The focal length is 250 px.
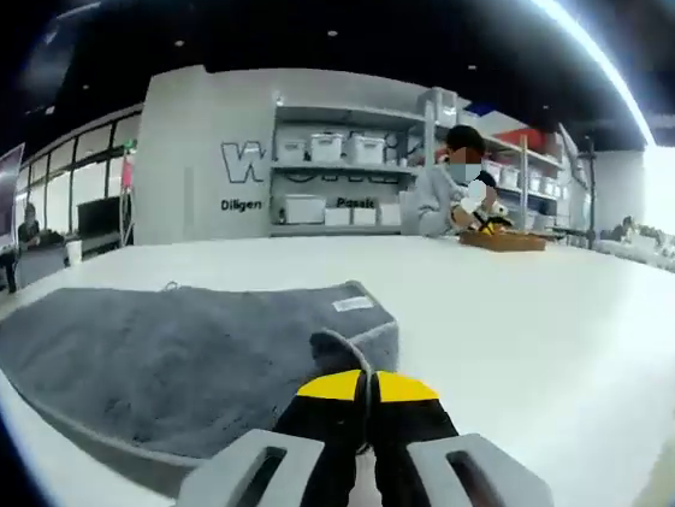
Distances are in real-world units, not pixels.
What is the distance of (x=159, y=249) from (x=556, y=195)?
4595 mm

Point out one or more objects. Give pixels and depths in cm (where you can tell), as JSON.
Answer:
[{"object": "towel", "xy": [165, 365], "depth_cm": 17.7}, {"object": "person", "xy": [448, 196]}]

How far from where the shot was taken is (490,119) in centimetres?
306.6

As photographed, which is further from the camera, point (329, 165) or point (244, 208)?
point (244, 208)

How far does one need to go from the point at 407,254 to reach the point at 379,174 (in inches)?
90.09

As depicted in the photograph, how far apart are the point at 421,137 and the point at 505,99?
1665mm

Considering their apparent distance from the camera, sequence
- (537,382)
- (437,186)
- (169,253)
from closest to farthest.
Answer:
1. (537,382)
2. (169,253)
3. (437,186)

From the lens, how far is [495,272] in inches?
19.97

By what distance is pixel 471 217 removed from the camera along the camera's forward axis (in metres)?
0.894

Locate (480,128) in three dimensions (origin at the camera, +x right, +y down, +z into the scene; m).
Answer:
(2.111, -1.910, 3.066)

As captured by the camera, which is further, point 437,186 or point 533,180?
point 533,180

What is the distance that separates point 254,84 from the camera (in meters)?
2.382

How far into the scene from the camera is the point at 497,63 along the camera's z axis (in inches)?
75.02

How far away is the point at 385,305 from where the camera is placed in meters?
0.352

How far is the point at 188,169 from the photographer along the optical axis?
7.829 ft

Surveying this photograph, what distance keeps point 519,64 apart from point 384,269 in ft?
10.670

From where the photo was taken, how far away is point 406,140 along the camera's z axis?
2.782m

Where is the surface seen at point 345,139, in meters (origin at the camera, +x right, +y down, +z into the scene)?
(0.077, -1.289, 2.677)
